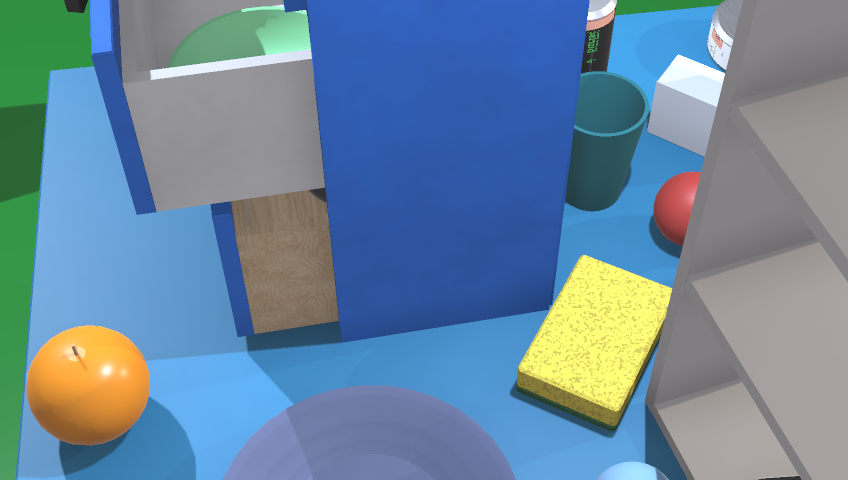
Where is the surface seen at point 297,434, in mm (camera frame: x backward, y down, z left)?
(-811, 129, 84)

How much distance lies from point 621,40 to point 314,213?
1.095ft

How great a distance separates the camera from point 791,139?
1.948 feet

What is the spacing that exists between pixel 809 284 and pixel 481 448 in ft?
0.765

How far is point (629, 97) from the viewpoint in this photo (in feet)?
3.016

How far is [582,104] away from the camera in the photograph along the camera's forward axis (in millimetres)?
936

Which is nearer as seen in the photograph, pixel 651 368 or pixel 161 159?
pixel 161 159

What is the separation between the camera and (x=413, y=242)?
80.6cm

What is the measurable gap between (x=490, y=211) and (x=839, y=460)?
0.269m

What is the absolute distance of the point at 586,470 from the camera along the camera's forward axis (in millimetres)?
810

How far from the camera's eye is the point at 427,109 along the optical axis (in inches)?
28.15

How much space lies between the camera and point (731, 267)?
2.376 ft

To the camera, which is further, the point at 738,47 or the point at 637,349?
the point at 637,349

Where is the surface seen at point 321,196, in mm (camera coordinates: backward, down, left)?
(-919, -33, 77)

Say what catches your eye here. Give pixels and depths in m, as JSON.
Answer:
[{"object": "box", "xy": [686, 104], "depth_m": 0.964}, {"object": "cup", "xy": [603, 151], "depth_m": 0.891}]

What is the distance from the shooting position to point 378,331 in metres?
0.875

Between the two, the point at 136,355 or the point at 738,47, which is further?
the point at 136,355

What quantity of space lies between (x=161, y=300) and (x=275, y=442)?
0.163m
